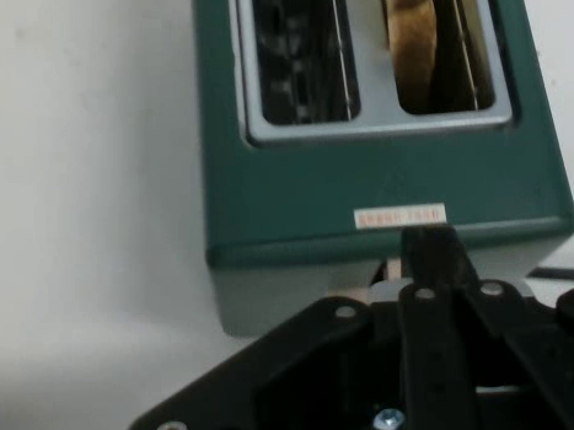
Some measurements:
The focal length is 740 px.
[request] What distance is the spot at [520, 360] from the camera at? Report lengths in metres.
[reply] about 0.119 m
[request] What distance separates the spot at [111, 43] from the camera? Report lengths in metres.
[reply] about 0.436 m
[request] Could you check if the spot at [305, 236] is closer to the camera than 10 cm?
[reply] no
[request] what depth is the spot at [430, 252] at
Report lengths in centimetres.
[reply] about 18.1 cm
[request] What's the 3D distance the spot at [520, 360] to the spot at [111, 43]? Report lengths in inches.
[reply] about 14.5 in
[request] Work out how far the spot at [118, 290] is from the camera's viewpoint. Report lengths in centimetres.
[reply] about 38.6 cm
